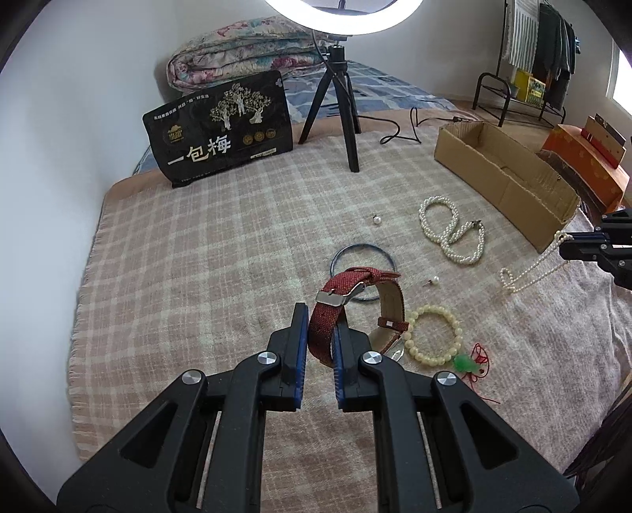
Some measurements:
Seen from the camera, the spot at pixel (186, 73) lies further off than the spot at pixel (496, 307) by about 18.1 inches.
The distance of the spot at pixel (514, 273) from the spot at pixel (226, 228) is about 14.3 inches.
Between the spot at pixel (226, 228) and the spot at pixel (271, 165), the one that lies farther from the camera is the spot at pixel (271, 165).
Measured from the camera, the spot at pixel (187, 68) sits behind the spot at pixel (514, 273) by 16.9 inches.
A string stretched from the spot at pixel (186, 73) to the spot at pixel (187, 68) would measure 1.0 inches.
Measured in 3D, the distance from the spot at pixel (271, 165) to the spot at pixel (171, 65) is 30.7 inches.
